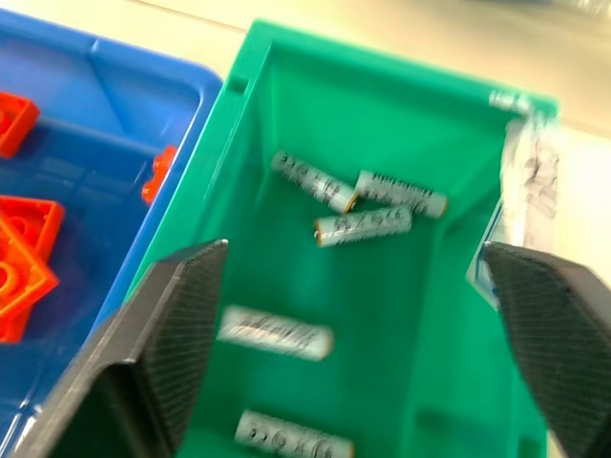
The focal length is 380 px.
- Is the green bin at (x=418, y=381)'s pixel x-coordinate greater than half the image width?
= yes
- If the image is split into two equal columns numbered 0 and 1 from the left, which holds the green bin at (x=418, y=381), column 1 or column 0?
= column 1
